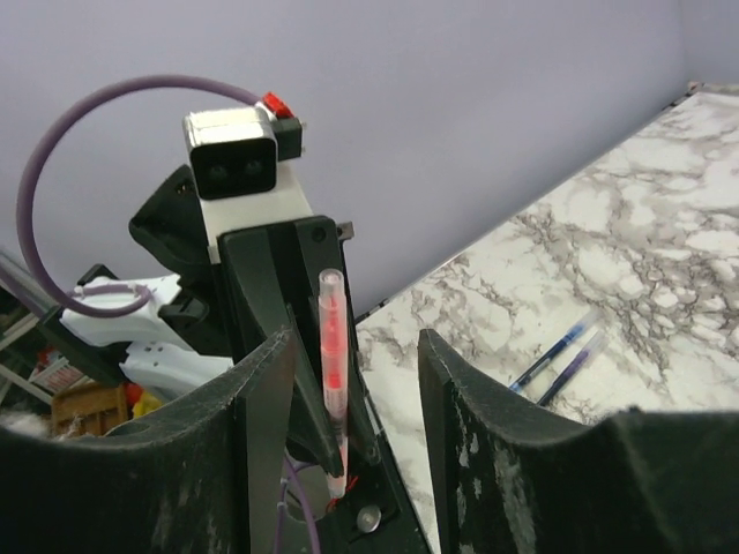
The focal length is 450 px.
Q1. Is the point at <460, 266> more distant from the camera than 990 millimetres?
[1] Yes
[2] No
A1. 2

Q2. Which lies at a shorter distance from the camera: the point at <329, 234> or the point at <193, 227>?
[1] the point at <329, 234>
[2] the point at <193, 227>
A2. 1

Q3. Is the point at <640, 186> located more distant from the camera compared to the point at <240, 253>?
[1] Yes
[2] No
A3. 1

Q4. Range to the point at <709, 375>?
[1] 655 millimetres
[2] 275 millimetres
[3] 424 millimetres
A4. 3

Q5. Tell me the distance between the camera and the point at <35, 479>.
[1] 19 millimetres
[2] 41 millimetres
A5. 2

